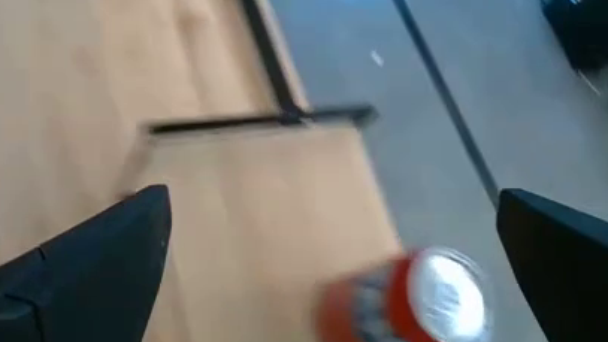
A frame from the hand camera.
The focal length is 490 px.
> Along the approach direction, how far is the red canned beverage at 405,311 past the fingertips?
around 4.5 in
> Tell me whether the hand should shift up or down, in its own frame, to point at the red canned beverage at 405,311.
down
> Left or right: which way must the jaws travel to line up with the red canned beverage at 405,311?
right
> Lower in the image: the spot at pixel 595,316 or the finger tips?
the spot at pixel 595,316
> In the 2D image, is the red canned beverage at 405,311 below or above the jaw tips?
below
